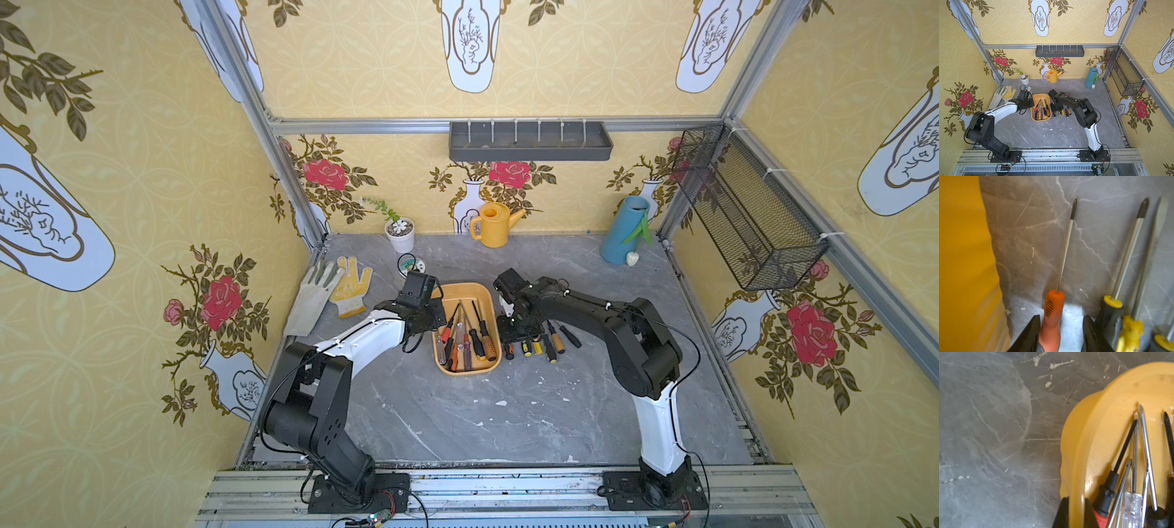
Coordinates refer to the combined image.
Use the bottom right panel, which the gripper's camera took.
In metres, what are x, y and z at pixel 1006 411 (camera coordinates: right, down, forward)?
(-0.047, -0.027, 0.156)

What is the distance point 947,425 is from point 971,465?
39mm

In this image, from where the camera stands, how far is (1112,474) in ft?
0.507

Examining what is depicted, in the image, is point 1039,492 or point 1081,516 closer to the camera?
point 1081,516

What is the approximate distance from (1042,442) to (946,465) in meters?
0.083

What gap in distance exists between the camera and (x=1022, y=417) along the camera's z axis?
6.26 inches

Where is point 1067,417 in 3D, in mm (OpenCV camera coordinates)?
(12, -23, 167)

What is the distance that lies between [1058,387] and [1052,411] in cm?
2.5

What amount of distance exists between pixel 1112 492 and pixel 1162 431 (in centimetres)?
8.9

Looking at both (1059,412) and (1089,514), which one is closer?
(1089,514)

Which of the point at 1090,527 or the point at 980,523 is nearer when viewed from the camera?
the point at 1090,527

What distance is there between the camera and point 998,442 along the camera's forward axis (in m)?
0.156

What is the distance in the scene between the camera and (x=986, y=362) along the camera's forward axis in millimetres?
151

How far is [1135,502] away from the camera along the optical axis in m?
0.163

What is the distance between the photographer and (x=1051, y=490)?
0.167 metres

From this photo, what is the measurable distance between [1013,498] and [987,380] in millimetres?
107

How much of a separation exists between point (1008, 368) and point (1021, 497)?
4.59 inches

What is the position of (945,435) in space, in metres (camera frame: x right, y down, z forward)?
(-0.095, -0.005, 0.149)

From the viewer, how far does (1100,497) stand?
0.154 metres

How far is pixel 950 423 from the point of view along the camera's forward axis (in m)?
0.149

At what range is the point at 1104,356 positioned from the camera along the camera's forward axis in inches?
6.76
